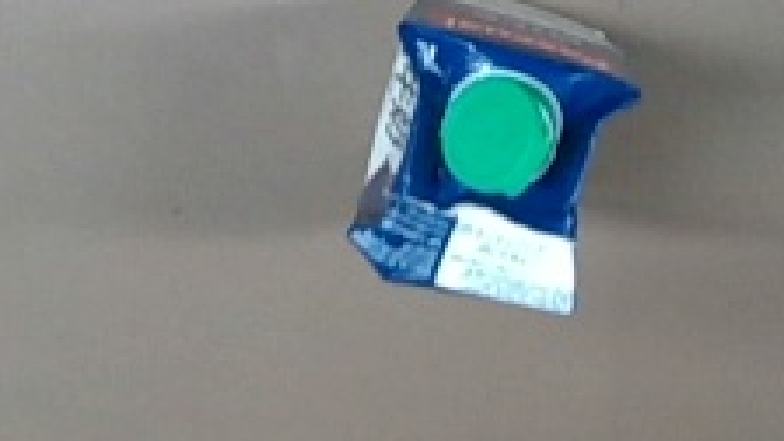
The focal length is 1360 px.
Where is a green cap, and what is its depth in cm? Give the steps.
Location: (505, 117)
Edge pixels: (481, 189), (518, 76)
Size in the image = √((518 − 481)² + (189 − 76)²) = 119 px
Actual size ≈ 3.2 cm
Distance from the camera = focal length × actual size ÷ size in the image = 1360 × 3.2 ÷ 119 = 36.6 cm
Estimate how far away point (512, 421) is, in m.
0.60
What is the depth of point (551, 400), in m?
0.59
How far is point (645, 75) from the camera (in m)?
0.56
